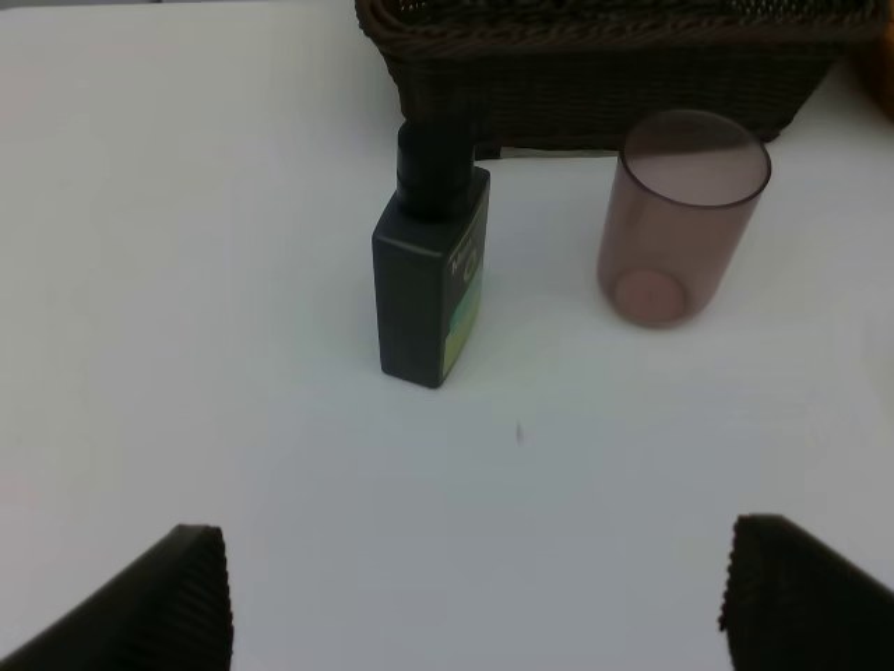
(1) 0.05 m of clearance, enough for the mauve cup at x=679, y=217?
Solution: no
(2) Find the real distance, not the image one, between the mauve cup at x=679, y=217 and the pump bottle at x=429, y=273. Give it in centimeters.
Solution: About 11.7 cm apart.
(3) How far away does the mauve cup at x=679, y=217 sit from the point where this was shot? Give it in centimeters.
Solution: 37.8 cm.
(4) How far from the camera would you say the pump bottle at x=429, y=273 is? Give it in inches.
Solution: 13.7 in.
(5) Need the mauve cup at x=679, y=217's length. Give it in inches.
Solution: I'd put the mauve cup at x=679, y=217 at 4.4 in.
